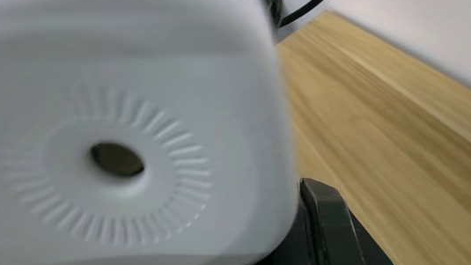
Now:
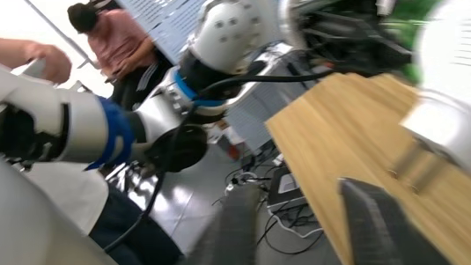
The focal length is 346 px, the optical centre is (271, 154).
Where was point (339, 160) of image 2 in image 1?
hidden
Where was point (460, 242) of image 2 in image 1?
[393, 219]
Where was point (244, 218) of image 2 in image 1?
on the gripper
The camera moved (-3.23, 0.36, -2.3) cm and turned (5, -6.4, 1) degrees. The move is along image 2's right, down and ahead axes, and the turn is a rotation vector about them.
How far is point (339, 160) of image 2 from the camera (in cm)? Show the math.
Match in image 1: hidden, so can't triangulate
Estimated depth ≈ 54.0 cm
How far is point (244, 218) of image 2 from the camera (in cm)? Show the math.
Match in image 1: it moves with the camera, so can't triangulate
Estimated depth ≈ 7.6 cm
